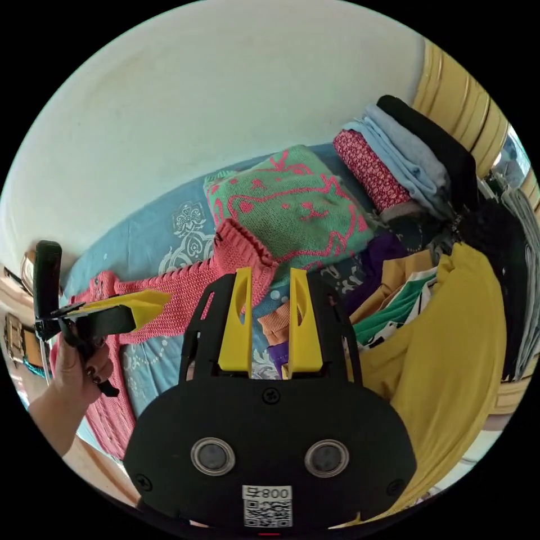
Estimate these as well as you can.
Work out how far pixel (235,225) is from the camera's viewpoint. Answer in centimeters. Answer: ~22.7 cm
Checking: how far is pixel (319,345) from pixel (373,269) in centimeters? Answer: ~23.6 cm
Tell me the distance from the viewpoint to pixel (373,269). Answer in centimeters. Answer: ~23.9 cm
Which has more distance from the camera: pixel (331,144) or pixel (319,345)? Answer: pixel (331,144)
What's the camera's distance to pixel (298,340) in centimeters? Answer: ~6.9 cm
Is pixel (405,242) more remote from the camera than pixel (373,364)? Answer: yes
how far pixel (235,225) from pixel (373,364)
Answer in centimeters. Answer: ~23.5 cm
